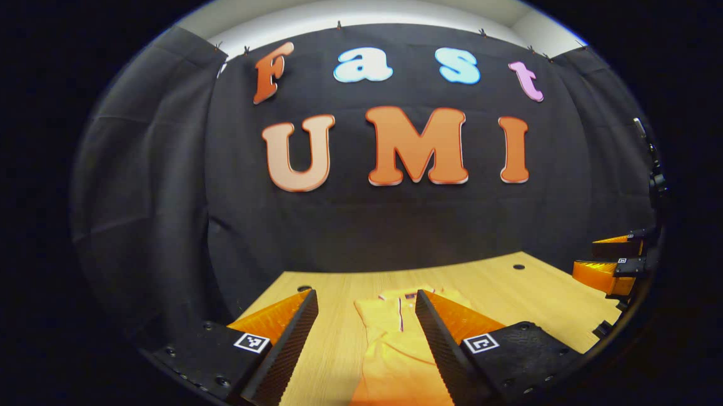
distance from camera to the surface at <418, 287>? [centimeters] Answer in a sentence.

The surface at <418, 287> is at a depth of 63.3 cm.

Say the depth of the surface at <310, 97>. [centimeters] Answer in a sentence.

From the lens, the surface at <310, 97> is about 70.1 cm away.

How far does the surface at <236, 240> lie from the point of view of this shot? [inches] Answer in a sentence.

Measured from the camera, the surface at <236, 240> is 28.9 in away.

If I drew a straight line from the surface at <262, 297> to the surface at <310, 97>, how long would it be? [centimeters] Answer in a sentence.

The actual distance between the surface at <262, 297> and the surface at <310, 97> is close to 89.7 cm.

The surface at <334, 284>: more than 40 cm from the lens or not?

Yep

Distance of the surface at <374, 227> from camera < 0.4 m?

Nope

